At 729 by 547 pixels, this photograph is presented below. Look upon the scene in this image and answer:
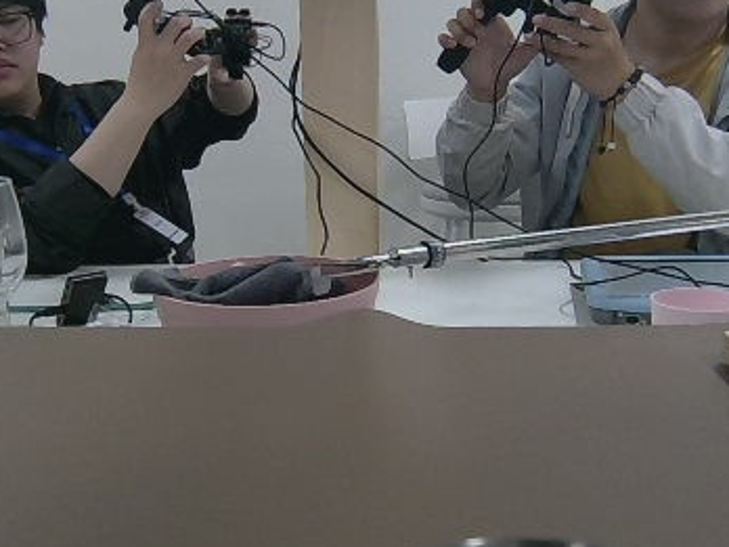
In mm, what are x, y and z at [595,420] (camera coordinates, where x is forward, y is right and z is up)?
(487, 114, -72)

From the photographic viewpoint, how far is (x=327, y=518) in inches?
15.24

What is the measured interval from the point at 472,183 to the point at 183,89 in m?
0.461

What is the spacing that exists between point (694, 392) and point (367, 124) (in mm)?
759

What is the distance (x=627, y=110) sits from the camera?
124.3 centimetres

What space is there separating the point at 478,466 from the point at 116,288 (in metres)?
0.885

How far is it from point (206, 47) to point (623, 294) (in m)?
0.670

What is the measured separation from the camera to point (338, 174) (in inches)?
48.39

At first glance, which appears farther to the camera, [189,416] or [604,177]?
[604,177]

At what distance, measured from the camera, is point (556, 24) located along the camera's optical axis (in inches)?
48.43

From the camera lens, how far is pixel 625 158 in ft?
4.811

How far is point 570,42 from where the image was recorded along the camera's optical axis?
1232 mm

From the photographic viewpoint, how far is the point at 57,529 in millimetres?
380

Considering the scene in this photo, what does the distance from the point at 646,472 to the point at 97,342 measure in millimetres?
364

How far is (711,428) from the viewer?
0.477 meters

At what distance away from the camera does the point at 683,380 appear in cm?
54.5

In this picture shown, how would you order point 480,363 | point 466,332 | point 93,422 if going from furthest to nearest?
point 466,332, point 480,363, point 93,422

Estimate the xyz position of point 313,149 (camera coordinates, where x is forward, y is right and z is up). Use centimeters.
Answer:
(122.5, -6.5, 15.5)

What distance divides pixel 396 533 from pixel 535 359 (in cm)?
23.4

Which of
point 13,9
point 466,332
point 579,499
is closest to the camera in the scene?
point 579,499

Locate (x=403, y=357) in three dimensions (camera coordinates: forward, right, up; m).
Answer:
(0.589, 0.023, -0.051)

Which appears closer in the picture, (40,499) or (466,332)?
(40,499)
